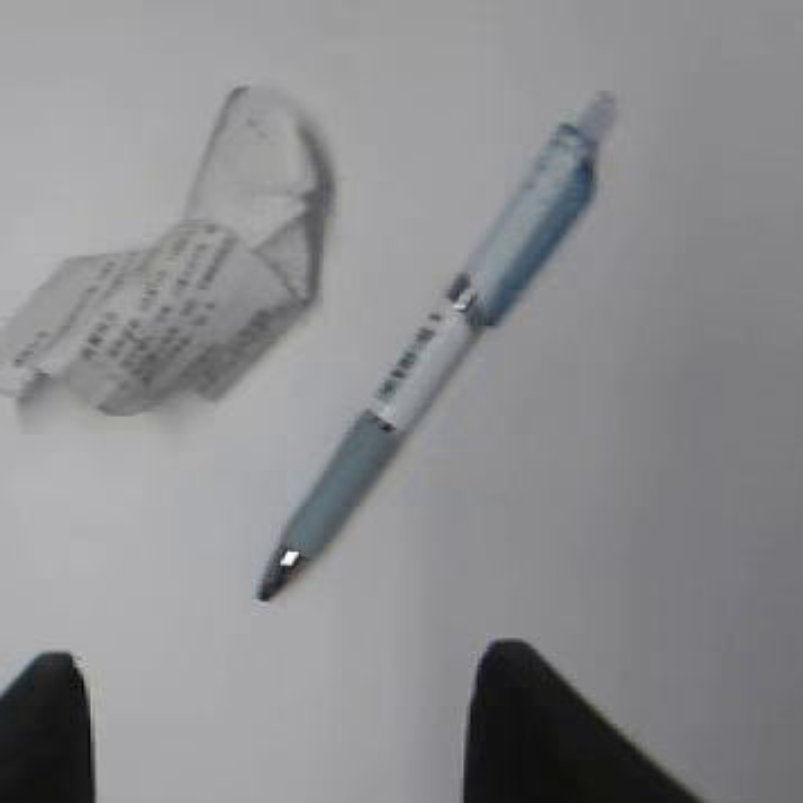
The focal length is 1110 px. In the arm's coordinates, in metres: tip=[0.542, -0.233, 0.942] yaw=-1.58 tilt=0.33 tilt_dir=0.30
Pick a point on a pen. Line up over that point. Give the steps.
Pen: pixel (546, 204)
Going straight down, the gripper lands at: (332, 537)
Gap right in the image ~ 0.049 m
Gap up in the image ~ 0.077 m
Image right, in the arm's axes = (cos(yaw), sin(yaw)) = (cos(-1.58), sin(-1.58)) = (-0.009, -1.000)
Image up, in the arm's axes = (-sin(yaw), cos(yaw)) = (1.000, -0.009)
Move = gap right * image right + gap up * image up = 0.049 * (-0.009, -1.000) + 0.077 * (1.000, -0.009) = (0.077, -0.050) m
Goal = tip + move = (0.542, -0.233) + (0.077, -0.050) = (0.619, -0.283) m
Length of the move = sqrt(0.077**2 + (-0.050)**2) = 0.092 m
Lined up to begin with (within 0.02 m)? 0.092 >= 0.02, so no
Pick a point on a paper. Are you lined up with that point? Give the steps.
Paper: pixel (139, 326)
Going straight down, the gripper lands at: (332, 537)
Gap right in the image ~ -0.040 m
Gap up in the image ~ 0.050 m
Image right, in the arm's axes = (cos(yaw), sin(yaw)) = (cos(-1.58), sin(-1.58)) = (-0.009, -1.000)
Image up, in the arm's axes = (-sin(yaw), cos(yaw)) = (1.000, -0.009)
Move = gap right * image right + gap up * image up = -0.040 * (-0.009, -1.000) + 0.050 * (1.000, -0.009) = (0.050, 0.040) m
Goal = tip + move = (0.542, -0.233) + (0.050, 0.040) = (0.592, -0.193) m
Length of the move = sqrt(0.050**2 + 0.040**2) = 0.064 m
Lined up (within 0.02 m)? 0.064 >= 0.02, so no
